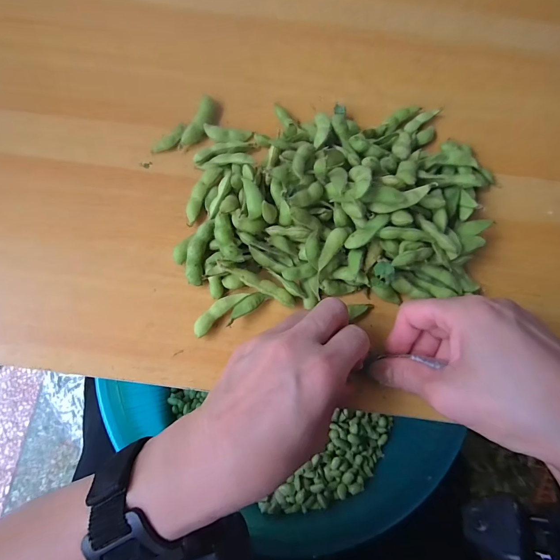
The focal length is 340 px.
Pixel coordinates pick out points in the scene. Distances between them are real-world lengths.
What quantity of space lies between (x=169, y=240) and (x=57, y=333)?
0.109m

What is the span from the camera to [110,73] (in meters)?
0.321

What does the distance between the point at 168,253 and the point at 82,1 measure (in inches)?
12.38

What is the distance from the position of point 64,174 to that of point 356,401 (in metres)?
0.303

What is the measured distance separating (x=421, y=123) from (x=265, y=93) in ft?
0.496

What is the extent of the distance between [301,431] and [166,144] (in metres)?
0.262

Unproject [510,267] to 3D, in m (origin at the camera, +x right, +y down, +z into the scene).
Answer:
(0.200, -0.011, 0.305)

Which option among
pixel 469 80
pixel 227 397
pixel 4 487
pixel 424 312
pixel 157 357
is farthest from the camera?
pixel 4 487

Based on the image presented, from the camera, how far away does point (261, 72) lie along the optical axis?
337 millimetres

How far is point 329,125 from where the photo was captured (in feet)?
0.949

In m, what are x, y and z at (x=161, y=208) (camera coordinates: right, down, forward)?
(-0.101, -0.060, 0.281)

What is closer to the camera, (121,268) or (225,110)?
(121,268)

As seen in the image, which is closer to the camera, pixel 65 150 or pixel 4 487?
pixel 65 150

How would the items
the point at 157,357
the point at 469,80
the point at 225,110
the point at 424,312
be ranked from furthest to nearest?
1. the point at 469,80
2. the point at 225,110
3. the point at 157,357
4. the point at 424,312

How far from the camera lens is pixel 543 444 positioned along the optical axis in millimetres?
163

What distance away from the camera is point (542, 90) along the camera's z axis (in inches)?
14.14

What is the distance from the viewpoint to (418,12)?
380 millimetres

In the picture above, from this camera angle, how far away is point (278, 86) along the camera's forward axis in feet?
1.101

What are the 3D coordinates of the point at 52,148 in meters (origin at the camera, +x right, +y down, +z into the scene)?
(-0.201, -0.115, 0.289)

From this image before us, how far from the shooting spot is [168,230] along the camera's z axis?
0.275 m

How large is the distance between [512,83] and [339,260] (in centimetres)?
28.2

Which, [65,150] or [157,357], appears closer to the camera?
[157,357]

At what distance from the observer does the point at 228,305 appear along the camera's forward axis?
254 millimetres
